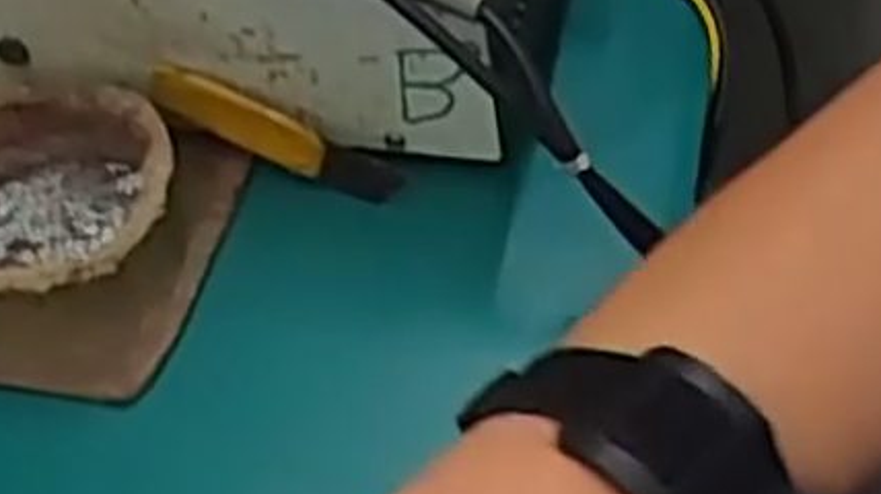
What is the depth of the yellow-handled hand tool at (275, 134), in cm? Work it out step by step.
Opposite edges: (152, 76), (393, 193)
Real span parallel to the image plane ≈ 8.3 cm
Span in pixels = √((393 - 152)² + (193 - 76)²) = 268 px
Focal length ≈ 1550 px
Depth = focal length · real span / span in pixels = 1550 · 8.3 / 268 = 48.0 cm
